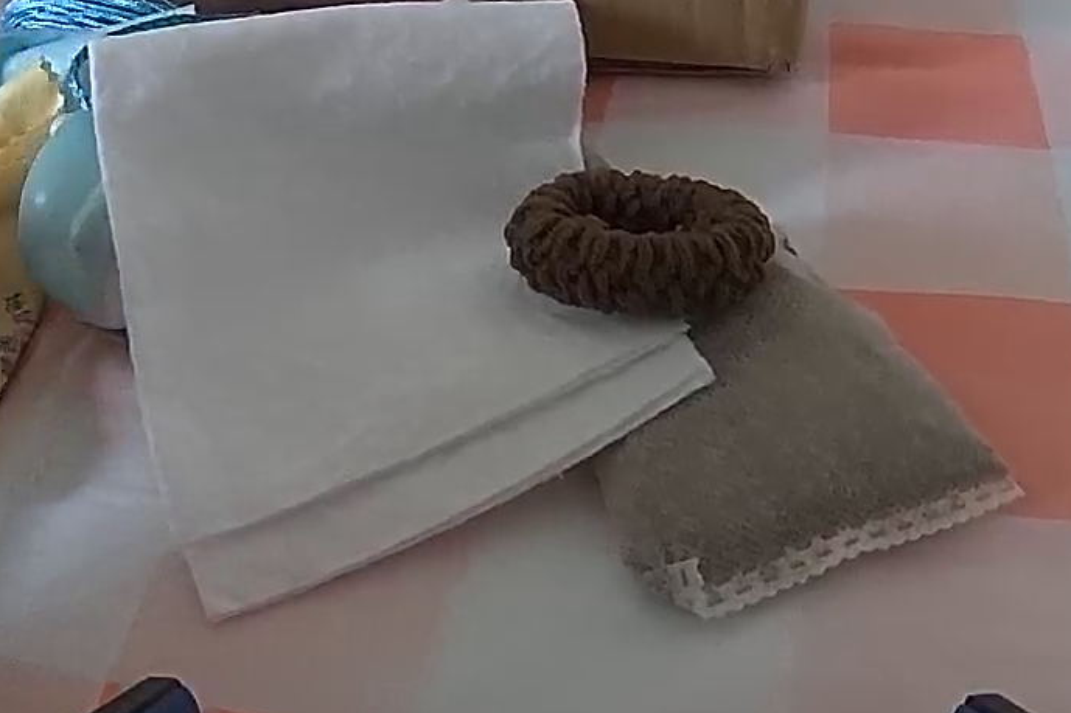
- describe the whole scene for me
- A folded white cloth and a grey-brown pouch with a pale scalloped edge lie on a red and white checked tablecloth, with a brown ring-shaped scrunchie resting on top where they meet. A smooth teal object, something yellow and some shiny blue strands are partly visible at the left, and part of a brown box shows at the back. Two dark gripper tips show at the bottom corners.
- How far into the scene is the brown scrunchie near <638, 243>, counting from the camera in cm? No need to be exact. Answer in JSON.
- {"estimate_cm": 20}
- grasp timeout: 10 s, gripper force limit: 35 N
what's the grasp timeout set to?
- The grasp timeout is 10 s.
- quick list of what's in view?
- White folded cloth, brown scrunchie, grey-brown pouch, smooth teal object, yellow item, blue strands, brown box, checked tablecloth
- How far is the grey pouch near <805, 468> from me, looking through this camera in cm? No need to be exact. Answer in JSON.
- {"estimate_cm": 19}
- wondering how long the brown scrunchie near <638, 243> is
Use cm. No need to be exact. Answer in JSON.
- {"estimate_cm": 5}
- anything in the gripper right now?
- No, the jaws look open with nothing between the tips.
